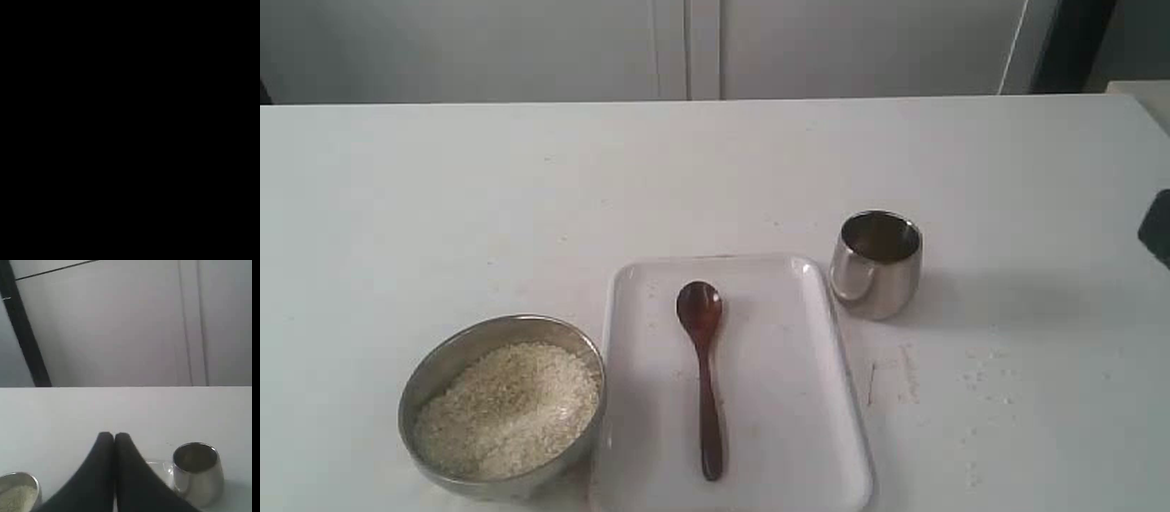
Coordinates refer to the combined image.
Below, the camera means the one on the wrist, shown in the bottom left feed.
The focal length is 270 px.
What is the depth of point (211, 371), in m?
1.05
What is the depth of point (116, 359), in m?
1.18
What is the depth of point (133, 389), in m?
0.86
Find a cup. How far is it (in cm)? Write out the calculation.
Location: (197, 473)
Opposite edges: (195, 442), (200, 506)
Size in the image = √((200 − 195)² + (506 − 442)²) = 64 px
Actual size ≈ 9.9 cm
Distance = focal length × actual size / size in the image = 270 × 9.9 / 64 = 41.8 cm
